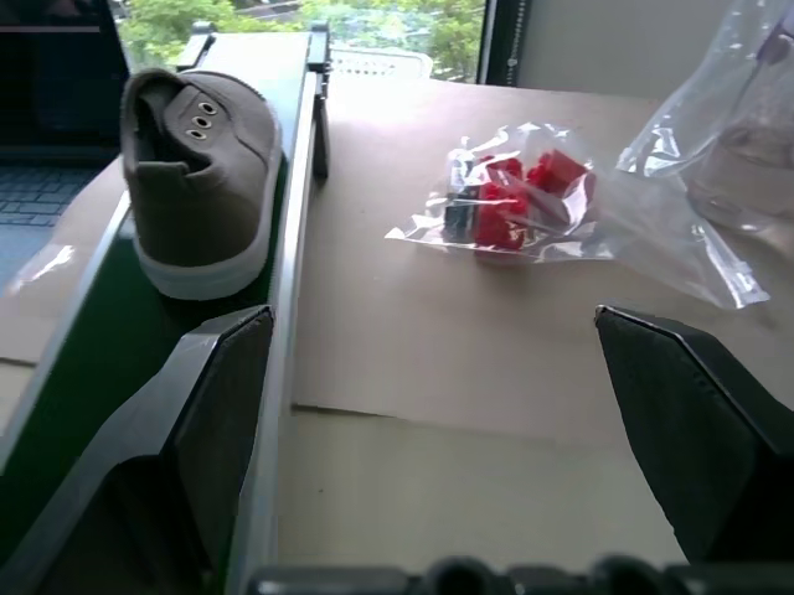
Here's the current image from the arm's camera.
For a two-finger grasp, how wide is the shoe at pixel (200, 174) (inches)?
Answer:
2.4in
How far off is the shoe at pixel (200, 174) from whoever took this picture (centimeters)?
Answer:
18.2cm
